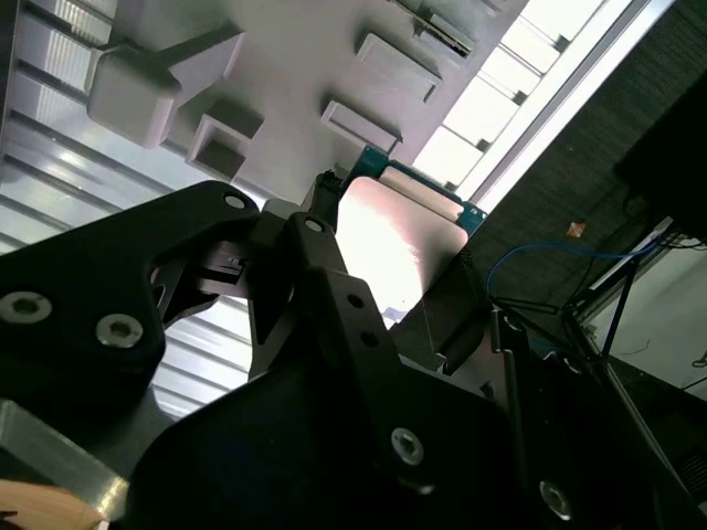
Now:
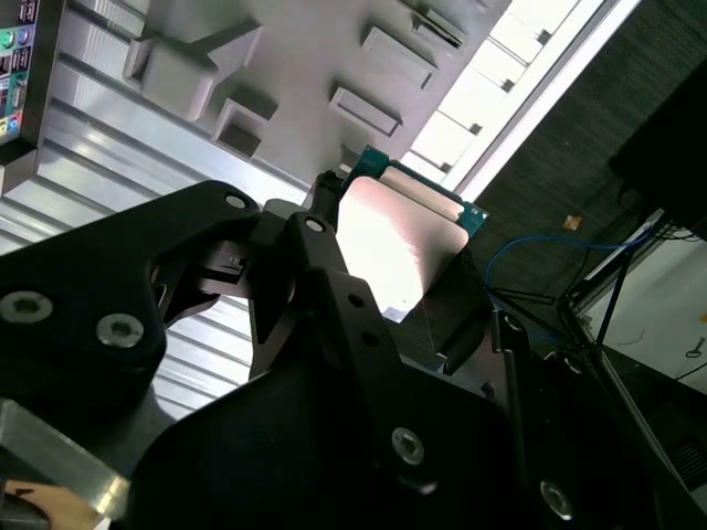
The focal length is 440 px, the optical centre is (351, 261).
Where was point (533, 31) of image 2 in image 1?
[549, 37]
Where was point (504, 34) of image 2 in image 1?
[517, 42]
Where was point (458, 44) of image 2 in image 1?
[466, 53]
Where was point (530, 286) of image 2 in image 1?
[533, 294]
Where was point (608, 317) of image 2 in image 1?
[613, 328]
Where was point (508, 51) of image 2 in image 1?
[521, 60]
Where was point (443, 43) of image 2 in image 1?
[448, 51]
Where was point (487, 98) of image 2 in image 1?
[497, 112]
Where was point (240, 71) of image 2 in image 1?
[219, 82]
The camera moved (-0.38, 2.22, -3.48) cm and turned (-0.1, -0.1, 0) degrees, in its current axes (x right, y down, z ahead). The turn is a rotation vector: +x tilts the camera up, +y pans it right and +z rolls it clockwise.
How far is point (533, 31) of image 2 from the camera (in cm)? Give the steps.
Same point in image 1: (549, 37)
Lens distortion: small
Corrected for the turn = (549, 37) rotated by (0.1, 0.1, 0) degrees = (550, 36)
Shift in x = 550 - 533 = 17 px
Pixels from centre = 550 - 351 = 199 px
Depth = (focal length * move right - pixels from centre * move ahead) / shift = (440 * (-0.38) - 199 * (-3.48)) / 17 = (-167.2 - (-692.52)) / 17 = 525.32 / 17 = 30.9 cm
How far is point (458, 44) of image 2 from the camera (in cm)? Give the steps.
Same point in image 1: (466, 53)
Lens distortion: small
Corrected for the turn = (466, 53) rotated by (0.1, 0.1, 0) degrees = (467, 52)
Shift in x = 467 - 458 = 9 px, too small to triangulate
Depth: about 30.6 cm
